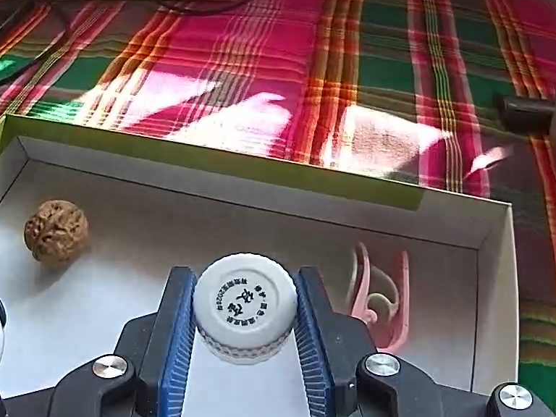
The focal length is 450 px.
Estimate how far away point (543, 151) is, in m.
0.220
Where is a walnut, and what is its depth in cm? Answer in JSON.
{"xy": [55, 231], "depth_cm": 17.6}
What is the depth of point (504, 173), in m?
0.211
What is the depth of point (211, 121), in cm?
24.6
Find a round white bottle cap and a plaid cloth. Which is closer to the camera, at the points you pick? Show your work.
Round white bottle cap: pixel (244, 296), depth ≈ 11.0 cm
Plaid cloth: pixel (369, 67), depth ≈ 27.5 cm
Compare the depths: 11.0 < 27.5
Answer: round white bottle cap
